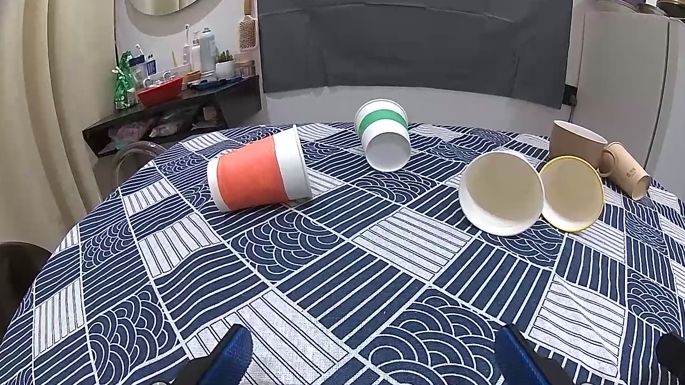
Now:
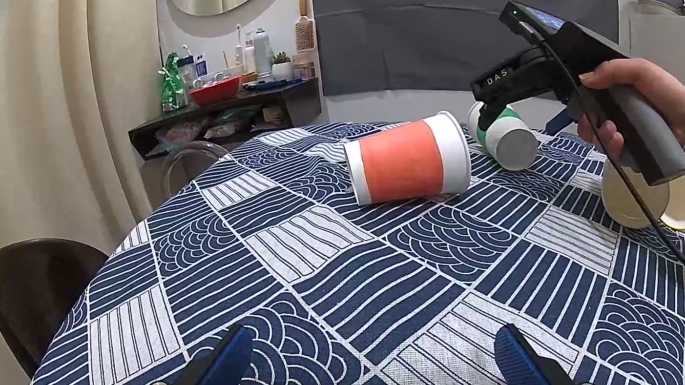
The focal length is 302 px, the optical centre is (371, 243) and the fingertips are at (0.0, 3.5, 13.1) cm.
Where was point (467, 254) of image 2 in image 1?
[286, 257]
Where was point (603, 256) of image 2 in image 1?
[436, 260]
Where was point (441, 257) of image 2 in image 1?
[263, 259]
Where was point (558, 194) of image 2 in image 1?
[422, 195]
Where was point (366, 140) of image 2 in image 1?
[223, 158]
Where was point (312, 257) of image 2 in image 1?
[173, 258]
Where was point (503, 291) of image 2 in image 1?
[299, 290]
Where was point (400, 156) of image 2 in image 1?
[245, 172]
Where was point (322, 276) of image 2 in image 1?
[174, 273]
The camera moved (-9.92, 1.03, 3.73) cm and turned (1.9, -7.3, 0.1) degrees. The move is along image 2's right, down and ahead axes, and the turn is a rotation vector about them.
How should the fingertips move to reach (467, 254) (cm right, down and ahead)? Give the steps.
Match in image 1: (286, 257)
Lens distortion: small
Corrected for the turn = (286, 257) rotated by (-1.9, 7.3, -0.1) degrees = (326, 267)
Parallax in x = 326 − 467 = -141 px
Pixels from centre = 326 − 371 = -45 px
Depth = (focal length × move right − pixels from centre × move ahead) ÷ parallax = (302 × (-9.92) − (-45) × 3.73) ÷ (-141) = (-2995.84 − (-167.85)) ÷ (-141) = -2827.99 ÷ (-141) = 20.1 cm
Right of the camera ≈ 6.6 cm
Down from the camera ≈ 0.8 cm
Offset = (right, down, depth) − fingertips = (6.6, 0.8, 20.1) − (0.0, 3.5, 13.1) = (6.6, -2.7, 7.0) cm
If I closed now, would that point be between the fingertips? no
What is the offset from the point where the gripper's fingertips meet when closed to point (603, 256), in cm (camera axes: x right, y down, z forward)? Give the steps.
Match in image 1: (436, 260)
Lens distortion: too large to triangulate
Depth by eye ≈ 17.8 cm
Right of the camera ≈ 17.6 cm
Down from the camera ≈ 1.0 cm
Offset = (right, down, depth) − fingertips = (17.6, 1.0, 17.8) − (0.0, 3.5, 13.1) = (17.6, -2.5, 4.7) cm
If I closed now, would that point be between the fingertips? no
